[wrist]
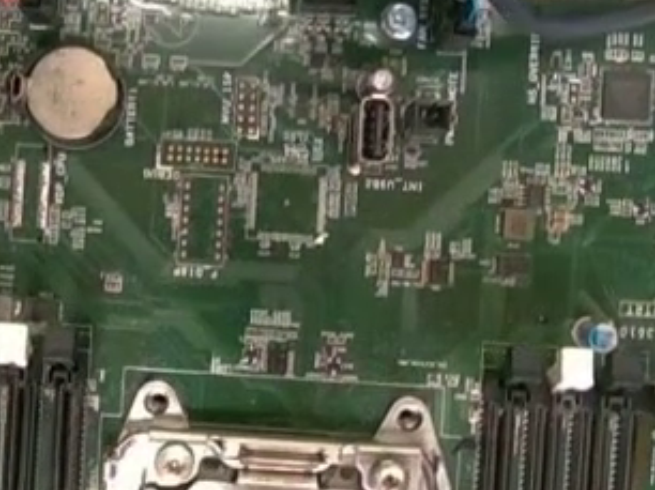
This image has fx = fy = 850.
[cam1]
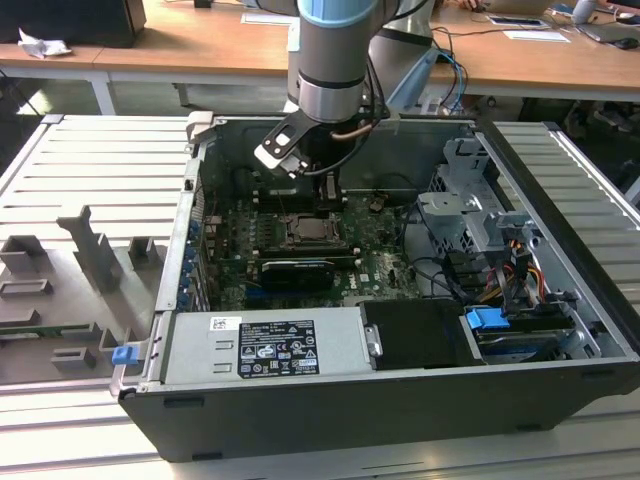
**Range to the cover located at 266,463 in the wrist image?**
The cover located at 266,463 in the wrist image is at a depth of 0.183 m.

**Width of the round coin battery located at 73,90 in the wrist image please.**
Measured across, the round coin battery located at 73,90 in the wrist image comes to 0.021 m.

